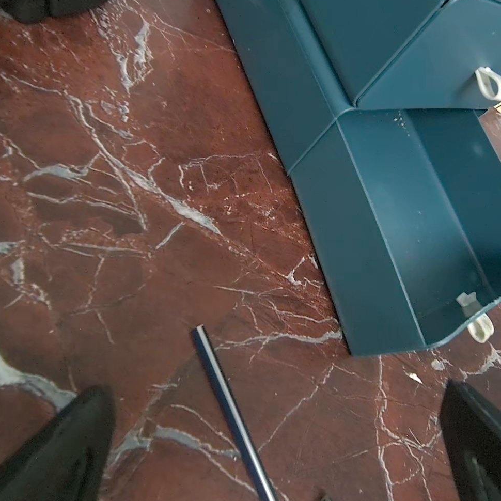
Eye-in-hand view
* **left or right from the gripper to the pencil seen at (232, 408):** Left
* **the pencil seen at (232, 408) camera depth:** 169 mm
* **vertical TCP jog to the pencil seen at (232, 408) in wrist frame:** 72 mm down
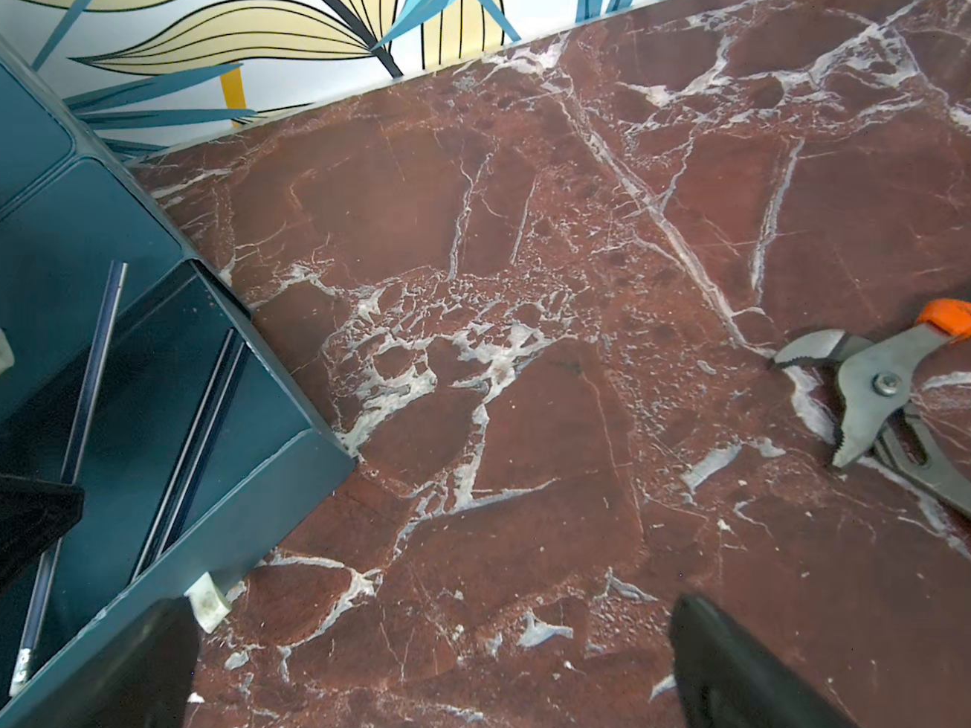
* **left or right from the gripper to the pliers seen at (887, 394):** Right
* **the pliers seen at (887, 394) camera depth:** 233 mm
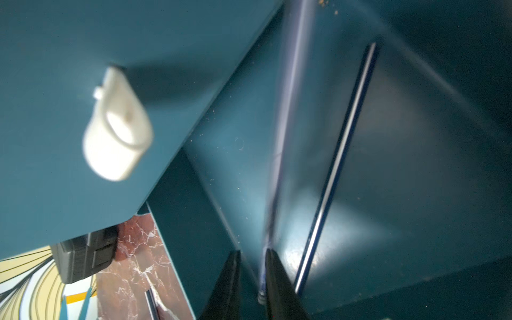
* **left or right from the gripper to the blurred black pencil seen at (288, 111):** Right
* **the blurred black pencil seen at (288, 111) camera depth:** 134 mm
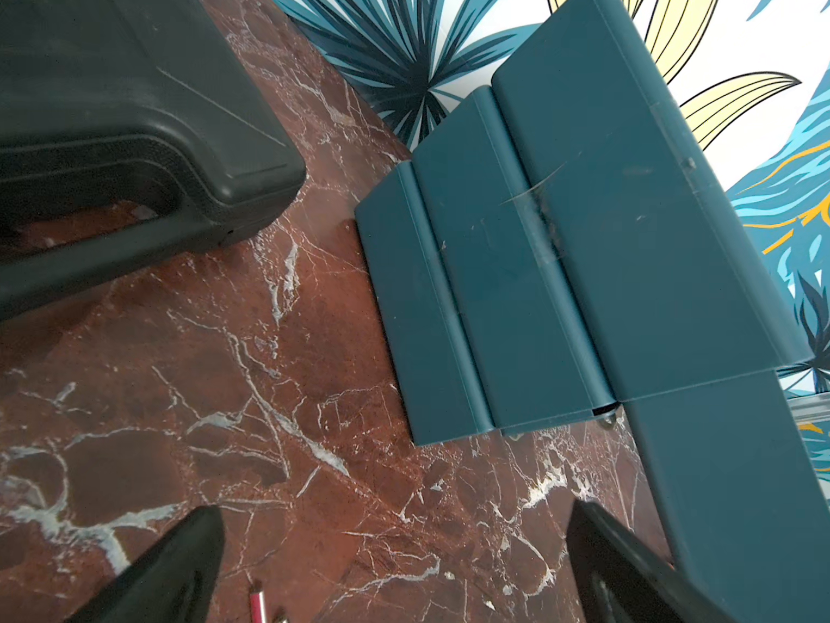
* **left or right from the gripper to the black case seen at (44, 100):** Left
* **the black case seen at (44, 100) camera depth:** 138 mm
